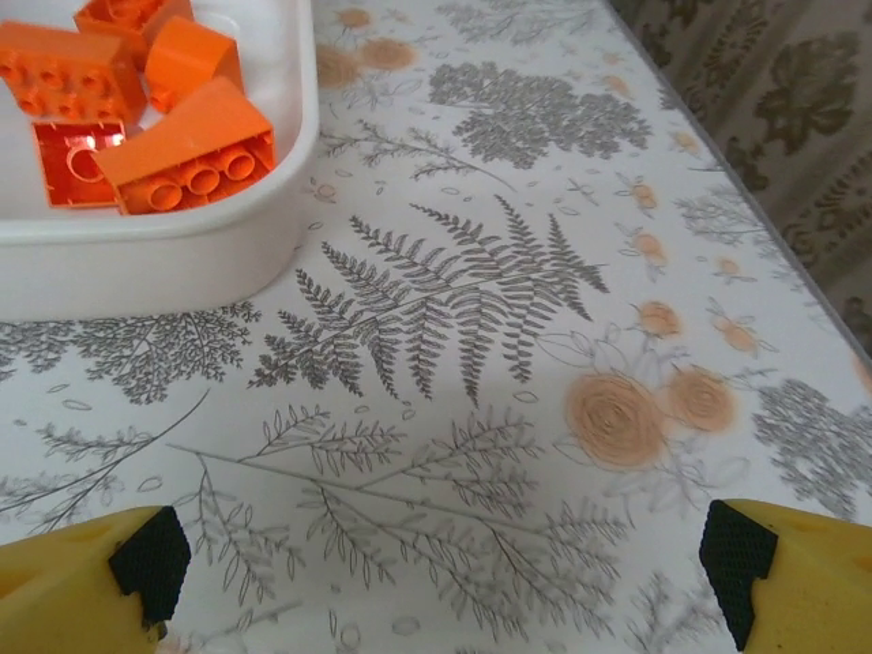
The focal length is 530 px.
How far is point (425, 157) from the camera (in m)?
0.267
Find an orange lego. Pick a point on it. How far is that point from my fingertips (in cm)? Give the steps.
Where the fingertips would meet: at (446, 529), depth ≈ 9.3 cm
Orange lego: at (210, 149), depth ≈ 20.1 cm
Ahead = object depth − fingertip depth = 20.1 − 9.3 = 10.8 cm
Right of the fingertips ≈ -8.8 cm
Down from the fingertips ≈ -10.3 cm
Total distance = √(ahead² + right² + down²) = √(10.8² + (-8.8)² + (-10.3)²) = 17.3 cm
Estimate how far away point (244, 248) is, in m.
0.171
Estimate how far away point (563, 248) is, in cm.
25.1
